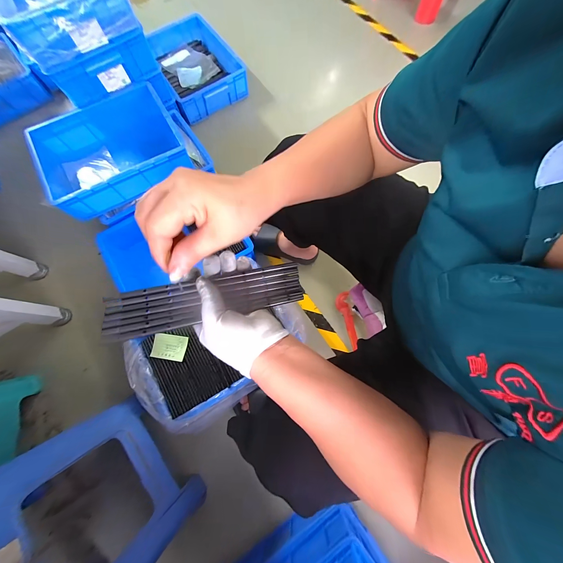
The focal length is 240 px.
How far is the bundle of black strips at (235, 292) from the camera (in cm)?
28.0
